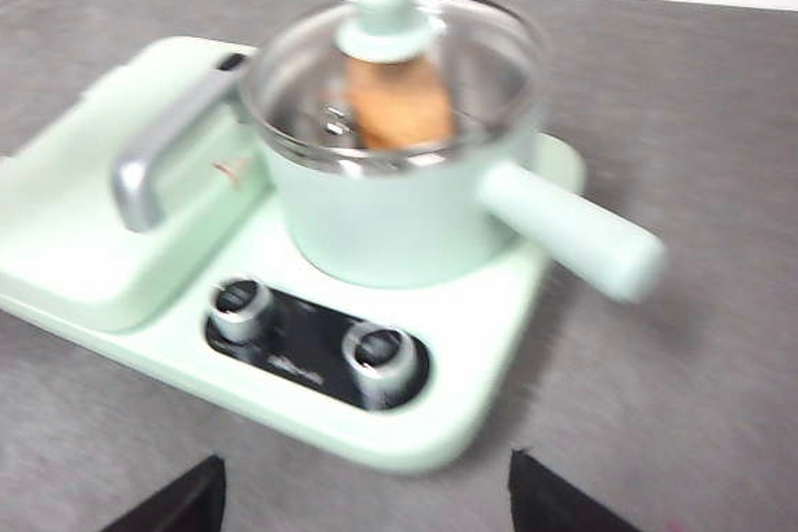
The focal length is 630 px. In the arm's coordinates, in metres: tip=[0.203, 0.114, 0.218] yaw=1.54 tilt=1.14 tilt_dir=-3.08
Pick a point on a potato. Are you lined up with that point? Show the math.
Potato: at (397, 106)
Going straight down, the gripper lands: below the picture
Error right in the picture ~ 0.008 m
Error up in the picture ~ 0.240 m
Picture right, in the arm's axes = (cos(yaw), sin(yaw)) = (cos(1.54), sin(1.54)) = (0.031, 1.000)
Picture up, in the arm's axes = (-sin(yaw), cos(yaw)) = (-1.000, 0.031)
Move = error right * picture right + error up * picture up = 0.008 * (0.031, 1.000) + 0.240 * (-1.000, 0.031) = (-0.240, 0.015) m
New position = tip + move = (0.203, 0.114) + (-0.240, 0.015) = (-0.037, 0.129) m
Distance to move = sqrt((-0.240)**2 + 0.015**2) = 0.240 m
Lined up (within 0.02 m)? 0.240 >= 0.02, so no
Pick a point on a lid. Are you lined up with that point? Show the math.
Lid: at (387, 34)
Going straight down, the gripper lands: below the picture
Error right in the picture ~ 0.007 m
Error up in the picture ~ 0.244 m
Picture right, in the arm's axes = (cos(yaw), sin(yaw)) = (cos(1.54), sin(1.54)) = (0.031, 1.000)
Picture up, in the arm's axes = (-sin(yaw), cos(yaw)) = (-1.000, 0.031)
Move = error right * picture right + error up * picture up = 0.007 * (0.031, 1.000) + 0.244 * (-1.000, 0.031) = (-0.244, 0.015) m
New position = tip + move = (0.203, 0.114) + (-0.244, 0.015) = (-0.041, 0.129) m
Distance to move = sqrt((-0.244)**2 + 0.015**2) = 0.244 m
Lined up (within 0.02 m)? 0.244 >= 0.02, so no
